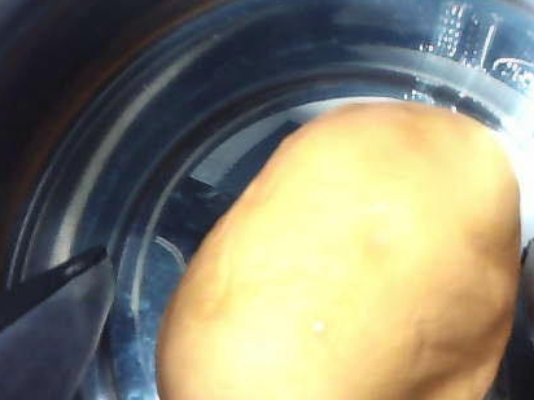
How far off is the potato from the hand's fingertips? Report lengths in centimetres. Number only. Answer: 4.3
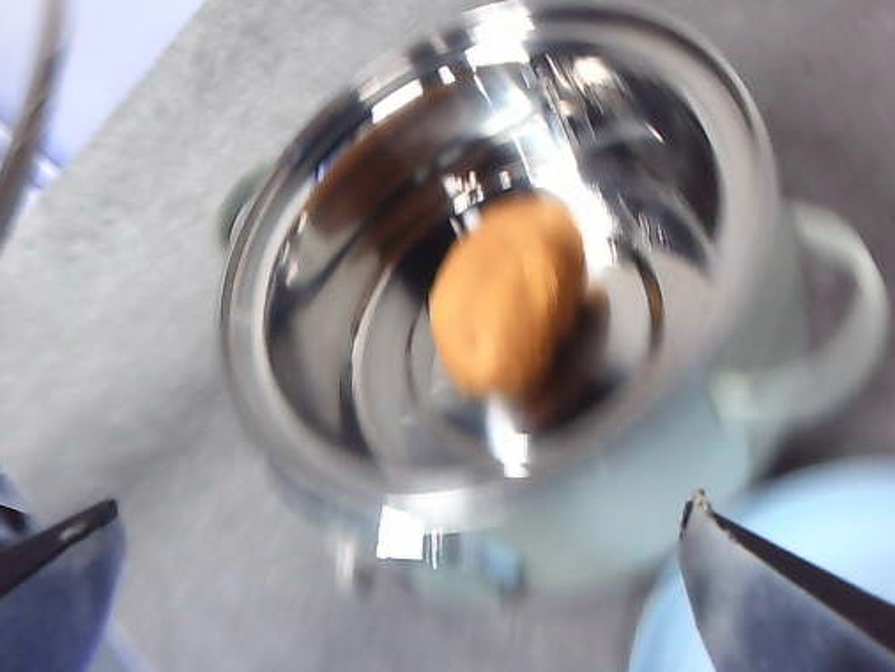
How far off is the tan potato from the hand's fingertips? Report lengths in centimetres. Number only. Answer: 22.3
